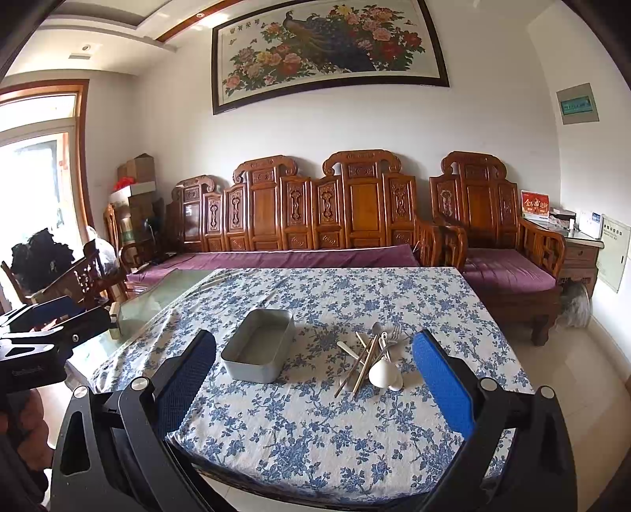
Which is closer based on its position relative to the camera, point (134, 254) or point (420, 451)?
point (420, 451)

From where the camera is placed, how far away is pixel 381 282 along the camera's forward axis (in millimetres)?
825

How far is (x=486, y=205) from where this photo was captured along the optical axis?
4.245 ft

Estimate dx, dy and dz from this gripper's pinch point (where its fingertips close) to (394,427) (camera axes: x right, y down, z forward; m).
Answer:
(0.131, 0.229, 0.188)

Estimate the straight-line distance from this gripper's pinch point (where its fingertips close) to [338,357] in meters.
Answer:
0.414

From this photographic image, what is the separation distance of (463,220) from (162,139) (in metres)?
2.647

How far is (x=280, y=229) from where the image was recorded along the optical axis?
1.681 meters

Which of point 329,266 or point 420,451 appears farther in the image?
point 329,266

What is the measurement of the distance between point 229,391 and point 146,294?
2.487 ft

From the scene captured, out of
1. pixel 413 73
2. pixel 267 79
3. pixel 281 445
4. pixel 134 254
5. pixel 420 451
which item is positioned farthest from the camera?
pixel 134 254

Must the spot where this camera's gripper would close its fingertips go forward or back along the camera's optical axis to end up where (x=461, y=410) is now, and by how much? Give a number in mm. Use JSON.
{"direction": "back", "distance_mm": 65}

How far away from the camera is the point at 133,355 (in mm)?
512

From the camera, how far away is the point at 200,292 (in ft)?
2.894

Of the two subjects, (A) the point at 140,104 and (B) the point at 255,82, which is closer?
(B) the point at 255,82

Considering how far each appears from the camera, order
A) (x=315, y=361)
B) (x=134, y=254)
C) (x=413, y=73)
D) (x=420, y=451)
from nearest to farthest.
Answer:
(x=420, y=451), (x=315, y=361), (x=413, y=73), (x=134, y=254)

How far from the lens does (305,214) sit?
63.95 inches

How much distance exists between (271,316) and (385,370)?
0.331 meters

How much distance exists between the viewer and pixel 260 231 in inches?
67.83

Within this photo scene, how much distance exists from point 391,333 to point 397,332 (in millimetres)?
18

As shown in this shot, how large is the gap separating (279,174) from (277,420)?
1.573m

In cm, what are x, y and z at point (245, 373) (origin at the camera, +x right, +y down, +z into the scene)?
(-13.8, 21.6, 44.0)

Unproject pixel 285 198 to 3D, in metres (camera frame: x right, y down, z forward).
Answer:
(-0.199, -0.471, 1.645)

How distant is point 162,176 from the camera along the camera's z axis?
74.94 inches

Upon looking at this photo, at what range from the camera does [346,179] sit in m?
1.523

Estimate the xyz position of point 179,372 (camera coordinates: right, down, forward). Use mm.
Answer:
(-55, 44, 81)

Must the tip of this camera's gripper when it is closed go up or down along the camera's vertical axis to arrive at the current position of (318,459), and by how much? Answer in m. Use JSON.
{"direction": "down", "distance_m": 0.256}

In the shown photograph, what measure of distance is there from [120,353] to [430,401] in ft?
2.612
